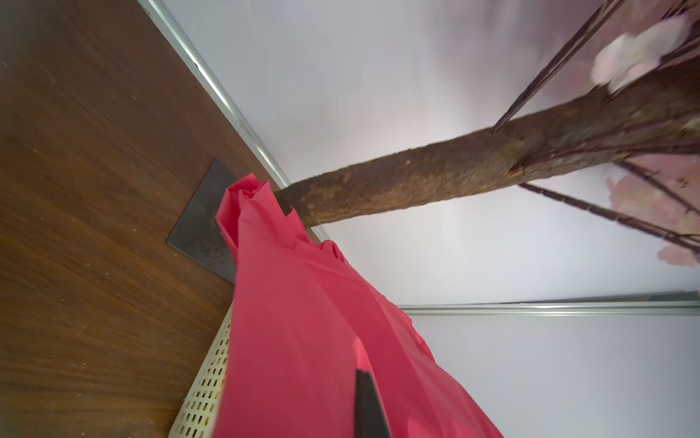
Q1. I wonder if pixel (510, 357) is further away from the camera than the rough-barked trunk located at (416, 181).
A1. yes

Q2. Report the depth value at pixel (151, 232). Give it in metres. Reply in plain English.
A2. The depth of pixel (151, 232) is 0.279 m.

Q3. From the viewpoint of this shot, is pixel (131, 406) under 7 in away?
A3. no

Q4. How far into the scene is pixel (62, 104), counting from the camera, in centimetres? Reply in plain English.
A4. Pixel (62, 104) appears at a camera distance of 22.6 cm.

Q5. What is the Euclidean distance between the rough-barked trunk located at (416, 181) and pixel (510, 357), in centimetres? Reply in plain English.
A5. A straight line from the rough-barked trunk located at (416, 181) to pixel (510, 357) would be 78.4 cm long.

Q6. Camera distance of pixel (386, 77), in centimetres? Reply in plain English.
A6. Pixel (386, 77) is at a depth of 35.1 cm.

